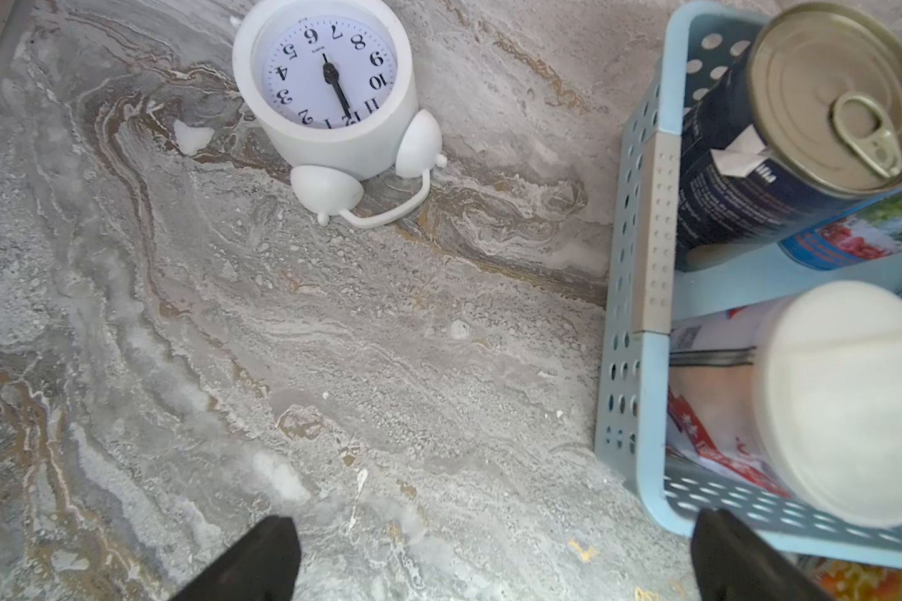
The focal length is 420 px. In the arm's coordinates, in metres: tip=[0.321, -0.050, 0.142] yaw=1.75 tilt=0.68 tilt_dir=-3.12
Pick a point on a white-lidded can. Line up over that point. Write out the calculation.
White-lidded can: pixel (820, 403)
Going straight down, the gripper lands at: (464, 443)
Offset right in the image ≈ 0.094 m
Offset up in the image ≈ 0.024 m
Image right, in the arm's axes = (cos(yaw), sin(yaw)) = (cos(1.75), sin(1.75)) = (-0.178, 0.984)
Image up, in the arm's axes = (-sin(yaw), cos(yaw)) = (-0.984, -0.178)
Move = offset right * image right + offset up * image up = 0.094 * (-0.178, 0.984) + 0.024 * (-0.984, -0.178) = (-0.040, 0.088) m
Target = tip + move = (0.321, -0.050) + (-0.040, 0.088) = (0.281, 0.038) m
Distance to move = sqrt((-0.040)^2 + 0.088^2) = 0.097 m
Already lined up (within 0.02 m)? 0.097 >= 0.02, so no
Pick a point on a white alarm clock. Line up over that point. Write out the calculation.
White alarm clock: pixel (320, 52)
Going straight down, the gripper lands at: (464, 443)
Offset right in the image ≈ -0.079 m
Offset up in the image ≈ 0.188 m
Image right, in the arm's axes = (cos(yaw), sin(yaw)) = (cos(1.75), sin(1.75)) = (-0.178, 0.984)
Image up, in the arm's axes = (-sin(yaw), cos(yaw)) = (-0.984, -0.178)
Move = offset right * image right + offset up * image up = -0.079 * (-0.178, 0.984) + 0.188 * (-0.984, -0.178) = (-0.171, -0.111) m
Target = tip + move = (0.321, -0.050) + (-0.171, -0.111) = (0.150, -0.161) m
Distance to move = sqrt((-0.171)^2 + (-0.111)^2) = 0.204 m
Already lined up (within 0.02 m)? 0.204 >= 0.02, so no
